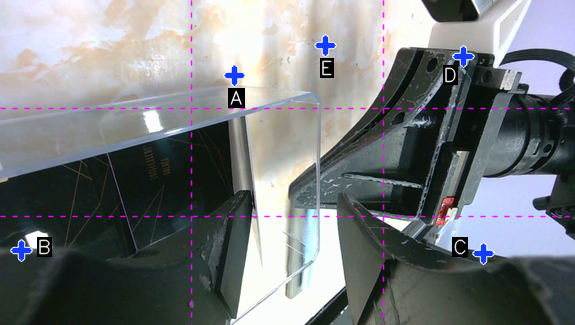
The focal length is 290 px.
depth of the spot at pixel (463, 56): 14.8 cm
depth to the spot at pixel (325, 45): 22.1 cm
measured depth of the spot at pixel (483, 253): 47.9 cm
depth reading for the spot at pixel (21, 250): 3.4 cm
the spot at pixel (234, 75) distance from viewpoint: 17.0 cm
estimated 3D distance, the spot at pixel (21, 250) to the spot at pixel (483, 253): 58.3 cm
